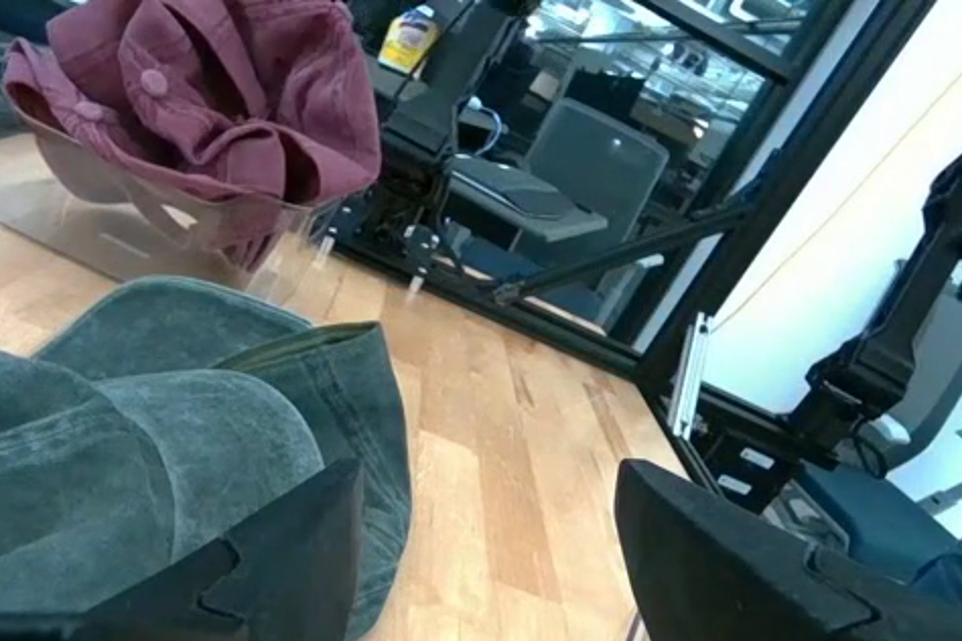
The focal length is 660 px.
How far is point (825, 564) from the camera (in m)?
0.069
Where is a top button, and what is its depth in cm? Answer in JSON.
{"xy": [155, 84], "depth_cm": 43.6}
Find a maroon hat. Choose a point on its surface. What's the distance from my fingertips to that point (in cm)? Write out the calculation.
Where the fingertips would meet: pixel (477, 486), depth ≈ 11.0 cm
Maroon hat: pixel (210, 90), depth ≈ 45.7 cm
Forward = object depth − fingertip depth = 45.7 − 11.0 = 34.7 cm
Right of the fingertips ≈ -15.5 cm
Down from the fingertips ≈ -21.6 cm
Straight-line distance = √(forward² + right² + down²) = √(34.7² + (-15.5)² + (-21.6)²) = 43.7 cm
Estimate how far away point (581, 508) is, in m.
0.496
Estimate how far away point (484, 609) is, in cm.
35.6
